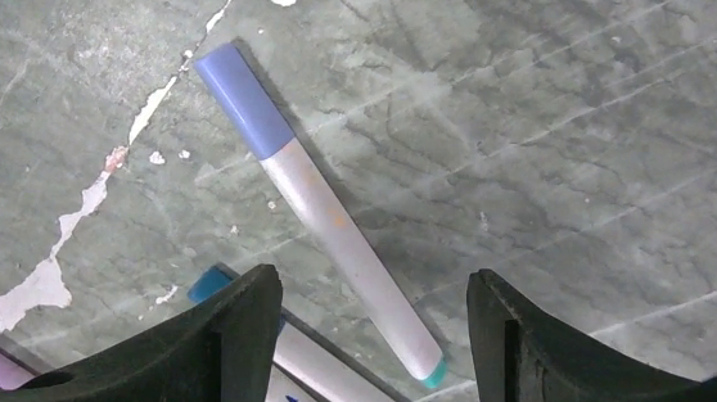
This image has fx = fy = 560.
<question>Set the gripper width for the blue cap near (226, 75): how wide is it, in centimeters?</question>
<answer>1.2cm.</answer>
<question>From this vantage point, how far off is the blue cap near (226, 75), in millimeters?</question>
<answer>146mm.</answer>
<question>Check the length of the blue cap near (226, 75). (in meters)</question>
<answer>0.030m.</answer>
